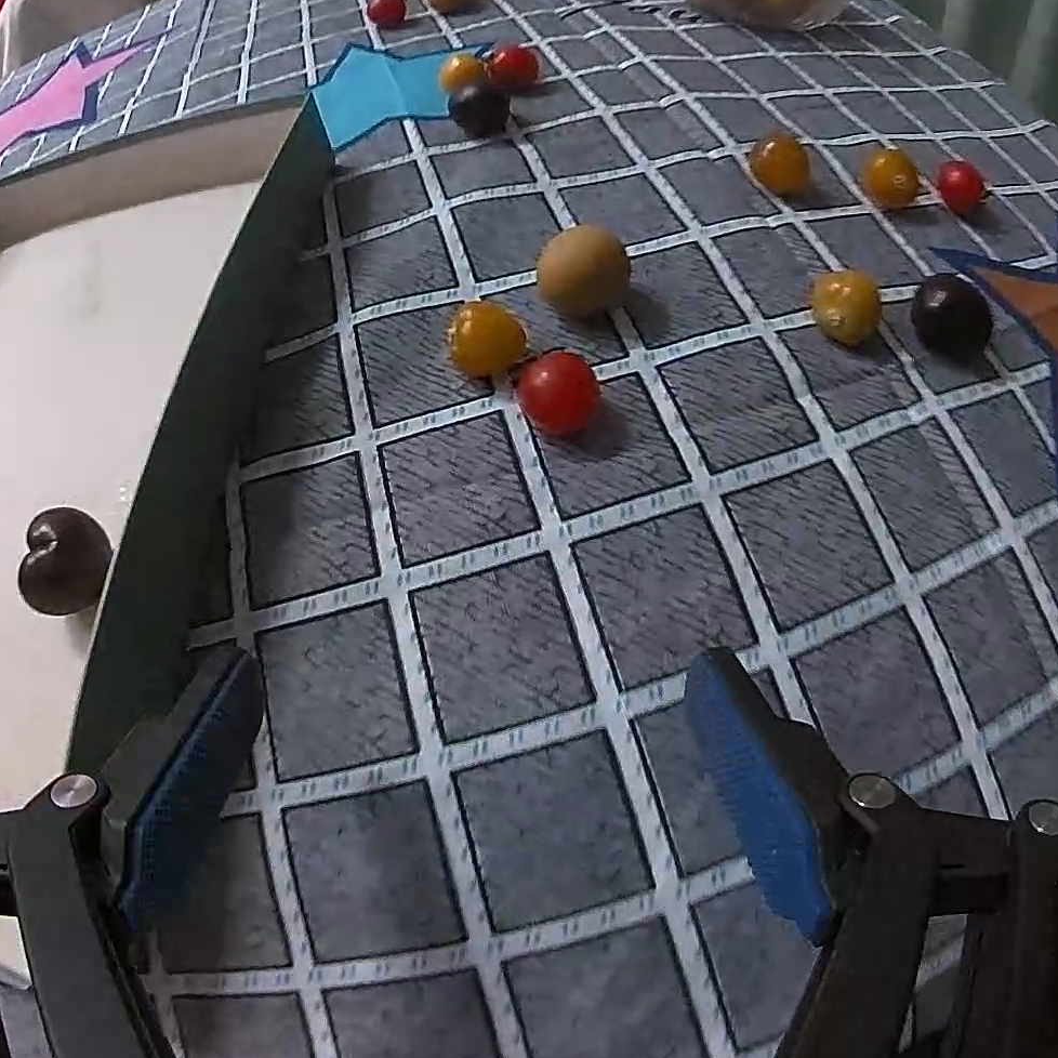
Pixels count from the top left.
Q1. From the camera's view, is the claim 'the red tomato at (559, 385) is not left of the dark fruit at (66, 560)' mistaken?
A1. No

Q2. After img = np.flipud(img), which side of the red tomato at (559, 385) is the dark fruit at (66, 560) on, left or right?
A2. Left

